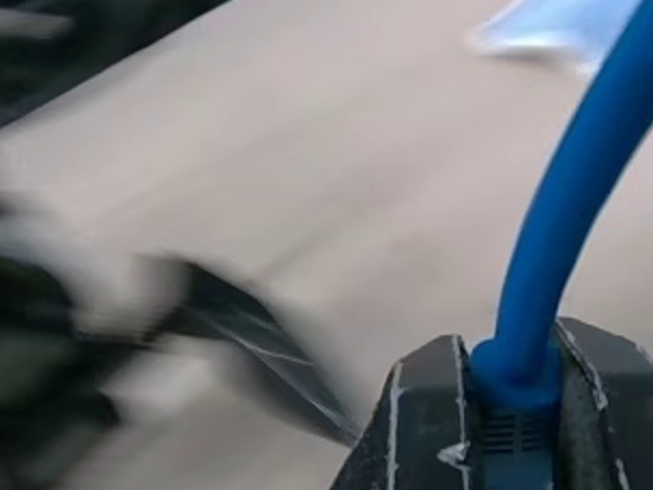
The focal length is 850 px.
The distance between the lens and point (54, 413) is 19.4 cm.
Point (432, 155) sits 44.9 cm from the camera.
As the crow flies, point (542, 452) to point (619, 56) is 4.3 cm.
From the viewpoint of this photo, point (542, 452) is 8.7 cm away.
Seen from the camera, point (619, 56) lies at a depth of 6.5 cm.
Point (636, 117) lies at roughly 6.6 cm from the camera.
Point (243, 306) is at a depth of 22.0 cm.
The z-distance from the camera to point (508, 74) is 49.0 cm.
